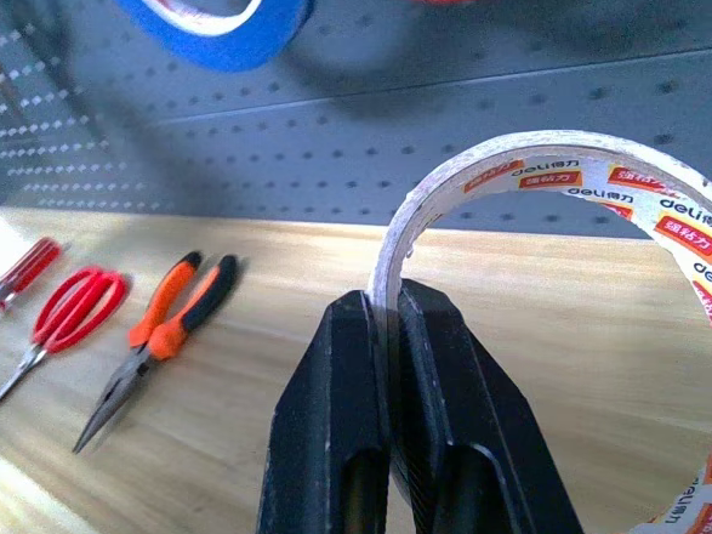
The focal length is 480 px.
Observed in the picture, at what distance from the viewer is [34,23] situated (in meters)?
0.34

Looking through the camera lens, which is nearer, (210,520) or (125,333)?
(210,520)

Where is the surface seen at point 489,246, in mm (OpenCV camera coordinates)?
(77, -12, 281)

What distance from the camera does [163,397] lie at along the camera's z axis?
0.980 feet

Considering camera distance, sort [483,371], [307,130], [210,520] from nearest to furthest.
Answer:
1. [483,371]
2. [210,520]
3. [307,130]

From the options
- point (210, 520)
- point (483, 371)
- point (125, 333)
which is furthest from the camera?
point (125, 333)

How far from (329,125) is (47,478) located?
11.01 inches

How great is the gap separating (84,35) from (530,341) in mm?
351

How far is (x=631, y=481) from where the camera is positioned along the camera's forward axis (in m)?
0.18

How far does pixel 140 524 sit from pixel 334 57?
0.26 m

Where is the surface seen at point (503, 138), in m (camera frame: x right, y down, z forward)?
(0.030, -0.026, 0.098)

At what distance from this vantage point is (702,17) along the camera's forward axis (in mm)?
175

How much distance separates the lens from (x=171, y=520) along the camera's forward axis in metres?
0.24

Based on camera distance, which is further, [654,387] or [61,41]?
[61,41]

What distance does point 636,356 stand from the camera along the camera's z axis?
0.21 m

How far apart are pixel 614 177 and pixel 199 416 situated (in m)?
0.25

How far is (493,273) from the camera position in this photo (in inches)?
10.54

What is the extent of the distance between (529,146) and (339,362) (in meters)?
0.06

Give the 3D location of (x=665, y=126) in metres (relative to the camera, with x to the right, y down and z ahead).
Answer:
(0.132, -0.060, 0.209)

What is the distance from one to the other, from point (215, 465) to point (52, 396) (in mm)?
175

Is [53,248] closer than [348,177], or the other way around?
[348,177]

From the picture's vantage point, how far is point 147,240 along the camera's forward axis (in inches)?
17.49

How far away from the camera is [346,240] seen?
33.5 centimetres
